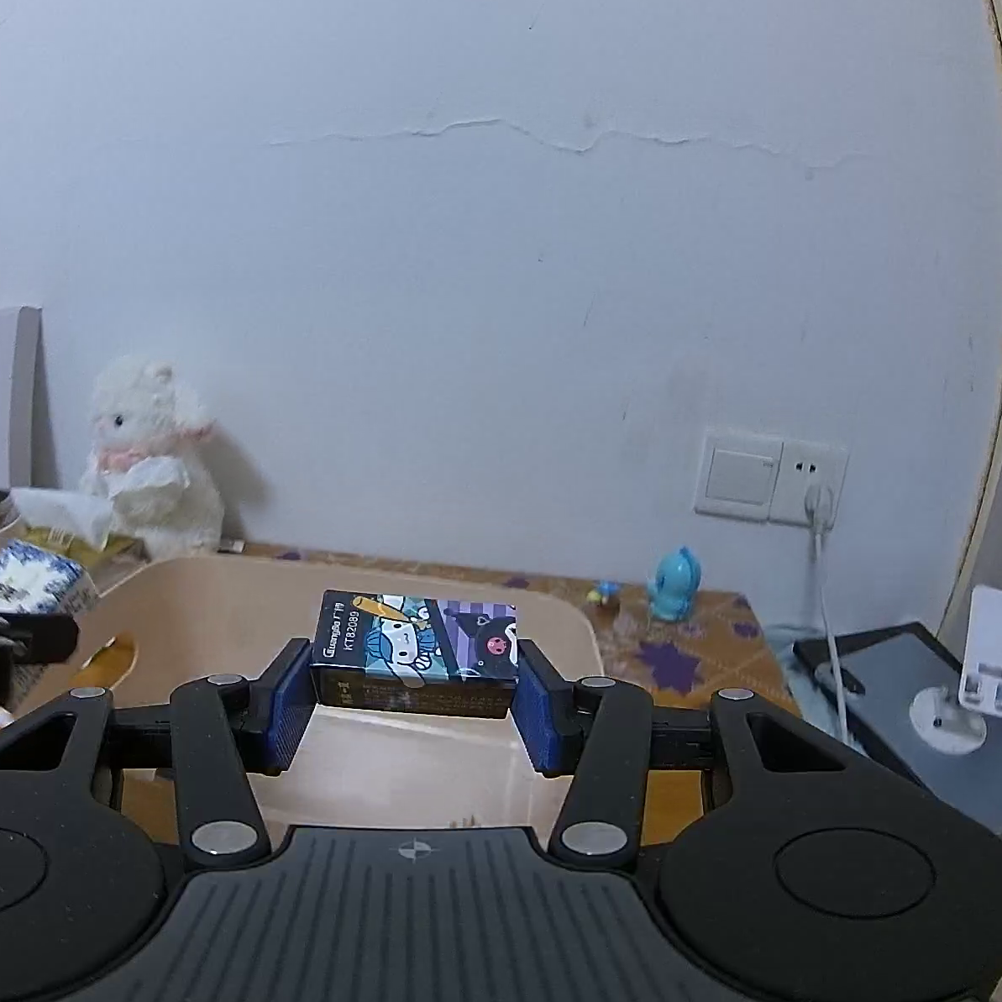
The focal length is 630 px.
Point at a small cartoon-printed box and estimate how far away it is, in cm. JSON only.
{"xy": [418, 648], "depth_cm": 13.2}
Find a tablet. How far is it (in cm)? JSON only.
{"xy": [900, 726], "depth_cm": 44.0}
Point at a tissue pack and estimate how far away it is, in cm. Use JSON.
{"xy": [23, 585], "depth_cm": 20.3}
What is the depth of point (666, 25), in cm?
44.3
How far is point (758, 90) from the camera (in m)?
0.448
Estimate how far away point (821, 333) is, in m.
0.525
